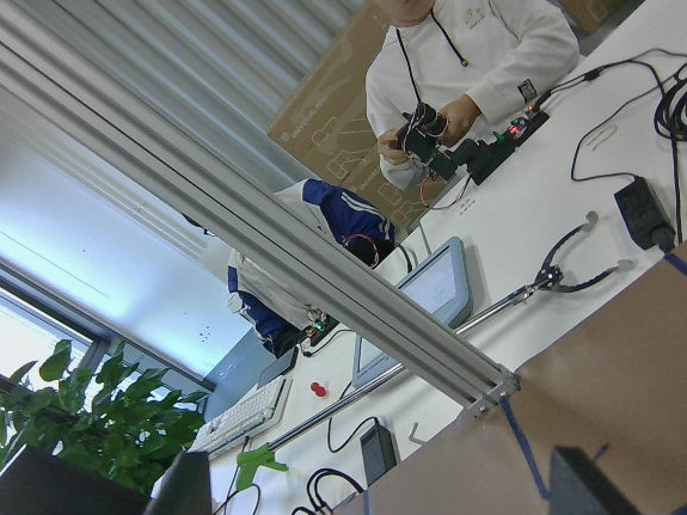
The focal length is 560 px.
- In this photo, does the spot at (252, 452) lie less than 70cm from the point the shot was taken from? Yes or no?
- No
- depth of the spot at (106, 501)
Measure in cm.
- 97.4cm
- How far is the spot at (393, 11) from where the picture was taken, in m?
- 1.438m
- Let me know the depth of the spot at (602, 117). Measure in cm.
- 97.5cm
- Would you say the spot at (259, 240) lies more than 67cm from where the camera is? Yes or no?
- No
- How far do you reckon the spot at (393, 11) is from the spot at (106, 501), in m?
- 1.286m
